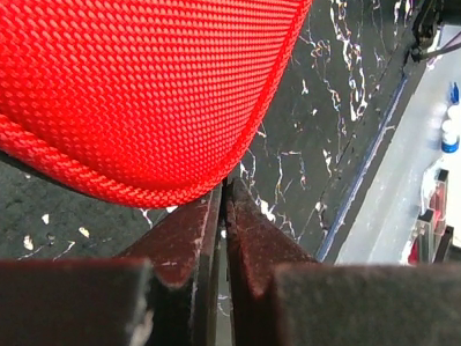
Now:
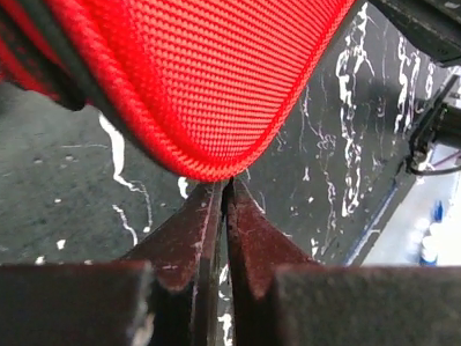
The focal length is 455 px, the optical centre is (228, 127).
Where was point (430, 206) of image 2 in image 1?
[445, 89]
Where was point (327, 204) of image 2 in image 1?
[333, 112]
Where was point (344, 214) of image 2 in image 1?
[354, 118]
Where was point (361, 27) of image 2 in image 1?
out of view
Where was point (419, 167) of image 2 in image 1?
[427, 52]
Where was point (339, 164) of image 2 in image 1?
[339, 69]
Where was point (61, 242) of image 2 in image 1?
[46, 217]
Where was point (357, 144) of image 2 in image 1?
[355, 43]
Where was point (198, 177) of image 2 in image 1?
moved
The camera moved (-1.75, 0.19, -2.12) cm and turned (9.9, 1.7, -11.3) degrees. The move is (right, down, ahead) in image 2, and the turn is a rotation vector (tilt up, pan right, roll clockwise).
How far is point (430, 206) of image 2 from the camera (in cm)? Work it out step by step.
In image 1: (445, 89)
Lens distortion: small
With the camera's turn undone = (445, 89) rotated by (-9.9, -1.7, 11.3) degrees = (426, 209)
Parallax in x = 426 - 430 = -4 px, too small to triangulate
Depth ~ 90.4 cm
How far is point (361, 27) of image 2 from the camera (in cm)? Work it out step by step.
In image 1: out of view, so can't triangulate
Depth ~ 39.3 cm
